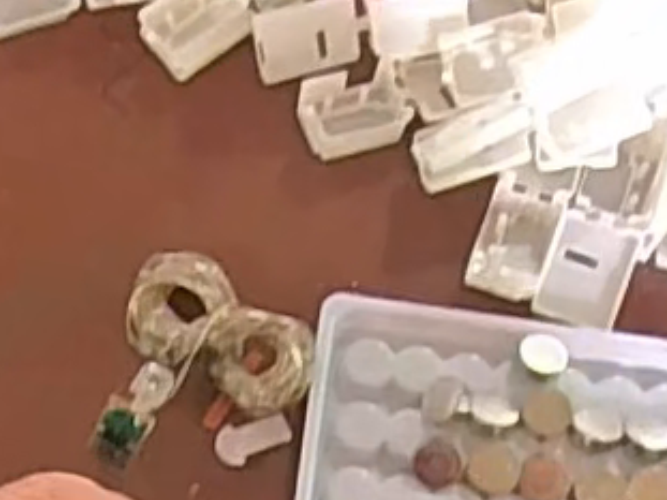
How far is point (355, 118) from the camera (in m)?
0.320
